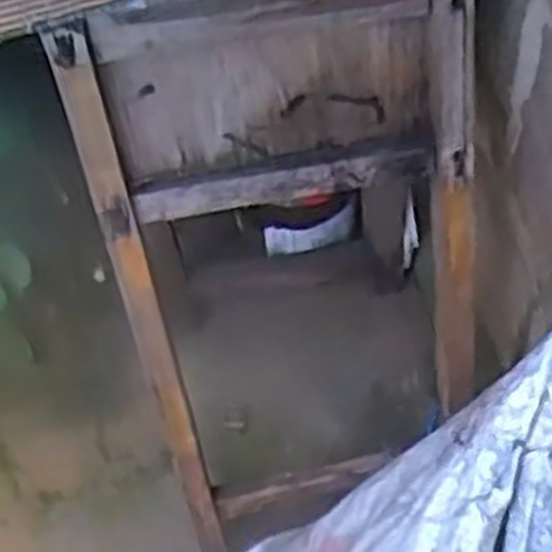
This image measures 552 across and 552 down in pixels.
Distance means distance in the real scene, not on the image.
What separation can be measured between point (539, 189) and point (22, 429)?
0.79 m

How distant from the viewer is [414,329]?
4.990ft

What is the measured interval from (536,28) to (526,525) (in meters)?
0.54

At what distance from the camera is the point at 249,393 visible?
145.7 cm

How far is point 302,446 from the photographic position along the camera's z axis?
146.7 centimetres

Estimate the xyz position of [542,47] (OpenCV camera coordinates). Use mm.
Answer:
(259, -221, 996)

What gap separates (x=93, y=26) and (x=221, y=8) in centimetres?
11.0

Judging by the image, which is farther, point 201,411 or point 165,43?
point 201,411

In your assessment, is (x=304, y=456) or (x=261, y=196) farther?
(x=304, y=456)

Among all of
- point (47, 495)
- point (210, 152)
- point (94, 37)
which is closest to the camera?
point (94, 37)

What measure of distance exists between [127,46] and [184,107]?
85 mm

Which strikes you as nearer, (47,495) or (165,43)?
(165,43)

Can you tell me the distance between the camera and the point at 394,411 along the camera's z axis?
1.50 metres

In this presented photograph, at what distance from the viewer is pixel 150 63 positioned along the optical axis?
90.6cm

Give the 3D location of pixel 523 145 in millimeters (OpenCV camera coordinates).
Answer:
(270, -142, 1109)

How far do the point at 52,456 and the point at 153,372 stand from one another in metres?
0.44

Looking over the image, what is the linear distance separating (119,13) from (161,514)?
0.75m

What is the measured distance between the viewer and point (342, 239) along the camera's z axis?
144.9 centimetres

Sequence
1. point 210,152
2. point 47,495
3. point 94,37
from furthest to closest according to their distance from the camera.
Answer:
point 47,495, point 210,152, point 94,37

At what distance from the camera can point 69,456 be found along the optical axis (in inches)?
56.11

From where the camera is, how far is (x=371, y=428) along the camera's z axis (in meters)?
1.49

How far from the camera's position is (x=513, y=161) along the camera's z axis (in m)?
1.15

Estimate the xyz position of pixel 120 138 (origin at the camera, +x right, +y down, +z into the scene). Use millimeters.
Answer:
(-142, -125, 956)
